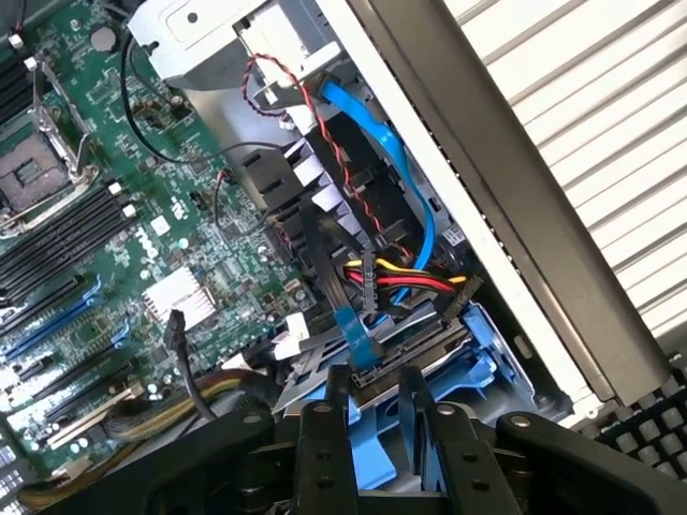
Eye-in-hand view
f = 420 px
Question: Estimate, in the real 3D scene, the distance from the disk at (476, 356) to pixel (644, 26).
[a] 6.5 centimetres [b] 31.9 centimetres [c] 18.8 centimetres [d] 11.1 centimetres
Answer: b

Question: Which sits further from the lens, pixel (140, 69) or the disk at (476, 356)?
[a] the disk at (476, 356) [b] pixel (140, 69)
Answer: b

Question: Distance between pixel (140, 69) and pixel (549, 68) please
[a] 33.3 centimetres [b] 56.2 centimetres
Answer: a

